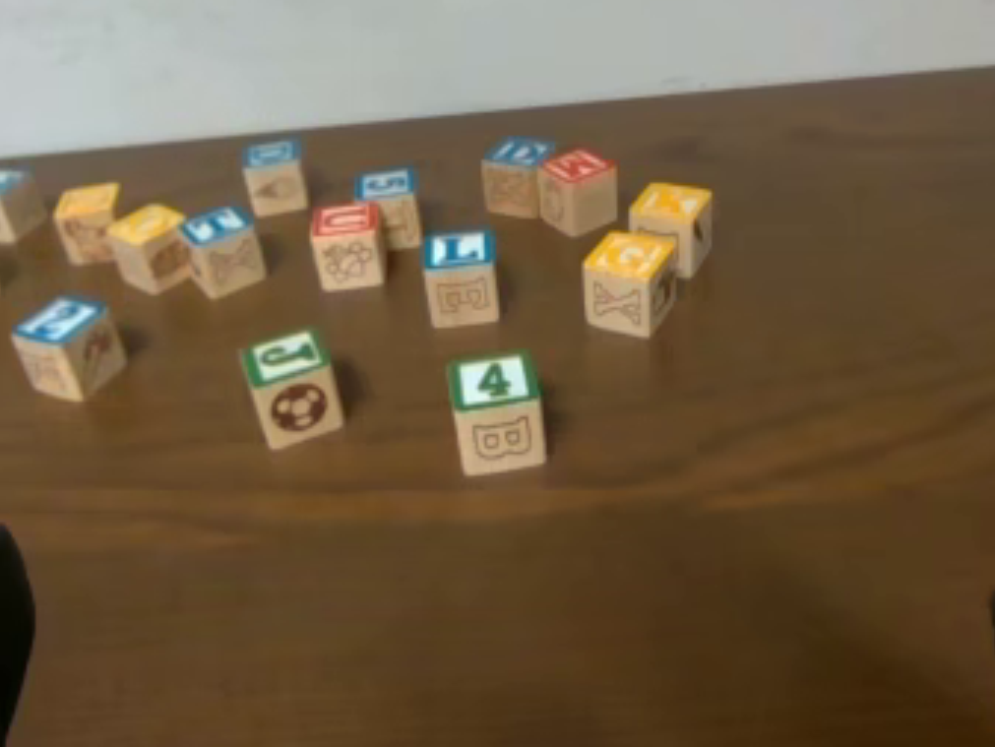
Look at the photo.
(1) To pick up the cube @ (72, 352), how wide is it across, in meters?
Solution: 0.037 m.
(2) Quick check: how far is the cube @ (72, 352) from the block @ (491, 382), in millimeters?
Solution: 181 mm.
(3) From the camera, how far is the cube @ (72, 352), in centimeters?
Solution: 39.1 cm.
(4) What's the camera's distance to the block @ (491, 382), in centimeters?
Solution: 33.4 cm.
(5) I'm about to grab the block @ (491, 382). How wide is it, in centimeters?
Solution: 2.9 cm.
